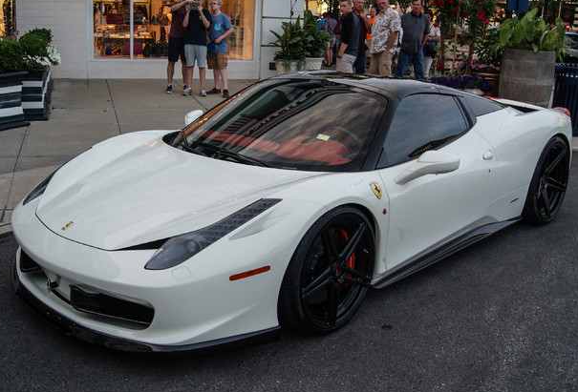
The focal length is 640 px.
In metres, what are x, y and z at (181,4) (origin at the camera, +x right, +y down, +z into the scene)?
(-1.91, -3.40, 11.31)

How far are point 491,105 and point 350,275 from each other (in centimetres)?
232

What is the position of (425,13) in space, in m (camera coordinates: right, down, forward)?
(2.72, -3.64, 12.71)

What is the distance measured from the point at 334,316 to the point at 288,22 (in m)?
11.8

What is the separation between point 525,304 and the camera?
13.4ft

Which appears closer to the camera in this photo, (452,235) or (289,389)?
(289,389)

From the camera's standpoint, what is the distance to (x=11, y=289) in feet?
13.0

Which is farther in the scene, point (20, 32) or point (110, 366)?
point (20, 32)

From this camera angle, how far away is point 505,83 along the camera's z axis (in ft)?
33.3

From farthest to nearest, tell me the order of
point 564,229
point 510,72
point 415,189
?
point 510,72 → point 564,229 → point 415,189

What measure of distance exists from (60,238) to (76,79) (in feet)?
37.0

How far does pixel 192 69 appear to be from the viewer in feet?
39.2

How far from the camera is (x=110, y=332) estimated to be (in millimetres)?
2971

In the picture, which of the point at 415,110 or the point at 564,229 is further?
the point at 564,229

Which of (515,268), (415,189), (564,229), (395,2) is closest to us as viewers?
(415,189)

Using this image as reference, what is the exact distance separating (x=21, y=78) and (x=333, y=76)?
5530 millimetres

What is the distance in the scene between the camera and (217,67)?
1189 cm

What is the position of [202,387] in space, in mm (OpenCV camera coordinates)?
(-410, 906, 3001)

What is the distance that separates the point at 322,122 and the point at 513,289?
67.9 inches

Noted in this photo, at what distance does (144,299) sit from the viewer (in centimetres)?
288

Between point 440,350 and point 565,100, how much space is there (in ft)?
24.8

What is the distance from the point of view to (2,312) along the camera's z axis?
144 inches

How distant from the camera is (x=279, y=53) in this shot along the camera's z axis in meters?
14.0
